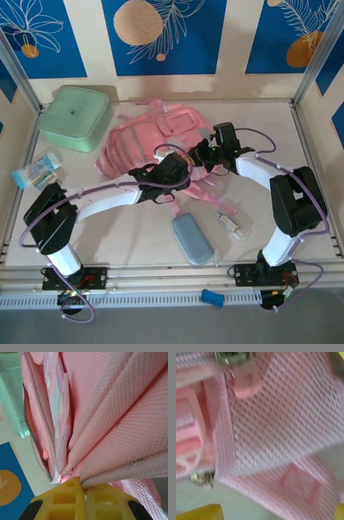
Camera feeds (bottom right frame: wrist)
please estimate depth for the surface at (204, 409)
A rough figure will do. Answer: around 5 inches
What's the camera depth reading for the surface at (250, 424)? A rough figure will do. Answer: around 5 inches
Depth reading at the surface at (317, 361)? A rough figure will do. Answer: around 5 inches
Is the surface at (229, 392) less than 3 inches away from where the picture was taken? Answer: no
